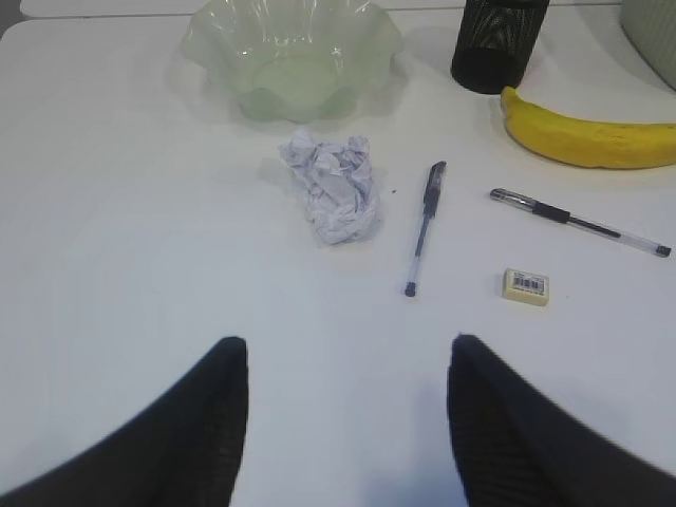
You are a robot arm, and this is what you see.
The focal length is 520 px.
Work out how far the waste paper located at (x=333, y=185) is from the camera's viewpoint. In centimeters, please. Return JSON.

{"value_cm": 42.0}

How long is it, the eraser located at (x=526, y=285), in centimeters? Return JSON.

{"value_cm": 3.4}

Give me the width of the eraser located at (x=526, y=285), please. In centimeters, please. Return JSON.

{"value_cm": 2.3}

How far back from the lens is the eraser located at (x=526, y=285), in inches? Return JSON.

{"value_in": 15.7}

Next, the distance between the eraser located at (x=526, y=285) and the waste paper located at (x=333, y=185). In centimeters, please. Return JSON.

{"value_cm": 16.9}

